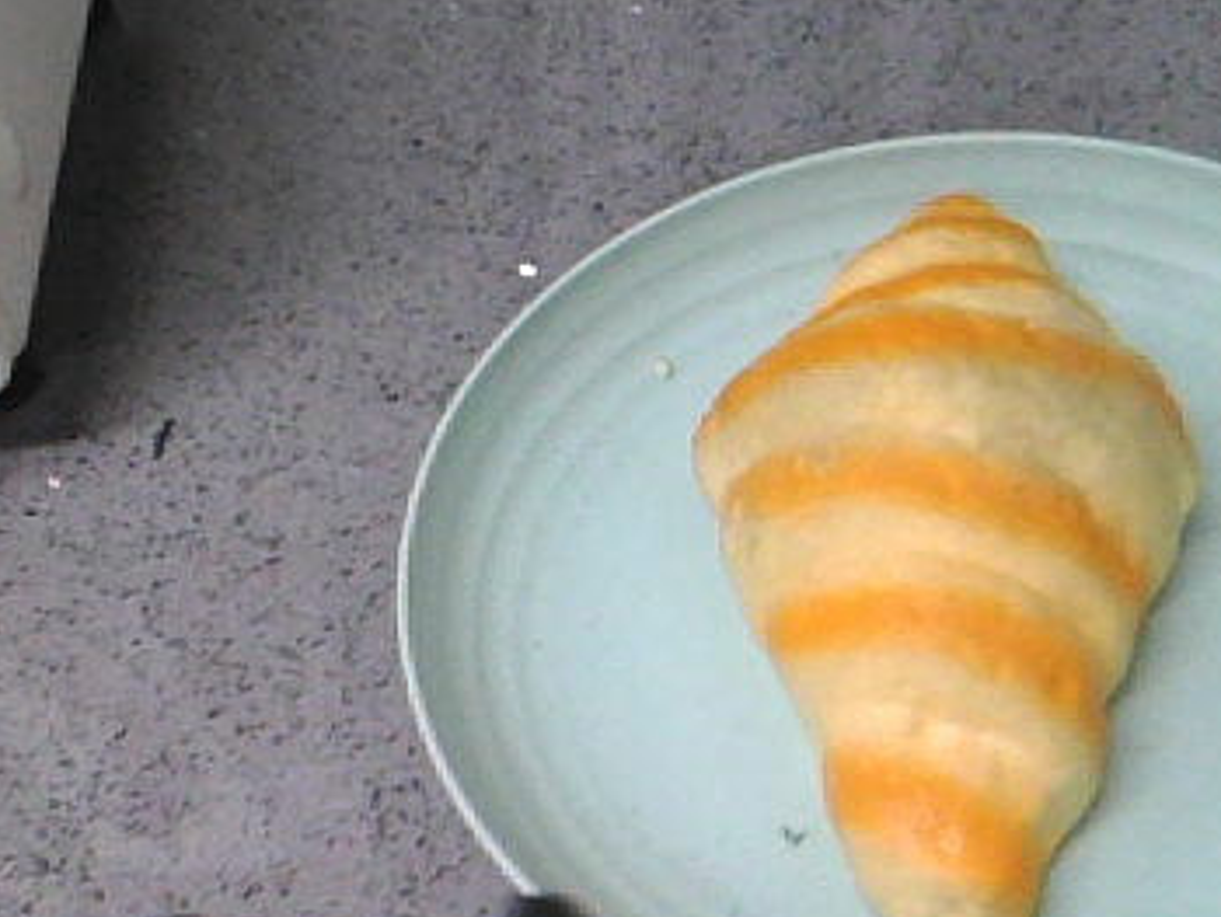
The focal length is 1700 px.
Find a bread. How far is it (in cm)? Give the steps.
Position in the image: (947, 475)
Opposite edges: (777, 658), (1193, 487)
Apparent size = √((1193 − 777)² + (658 − 487)²) = 450 px
Real size ≈ 7.7 cm
Distance = focal length × real size ÷ apparent size = 1700 × 7.7 ÷ 450 = 29.1 cm
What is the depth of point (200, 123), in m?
0.466
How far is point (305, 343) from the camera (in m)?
0.407
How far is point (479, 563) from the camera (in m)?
0.343
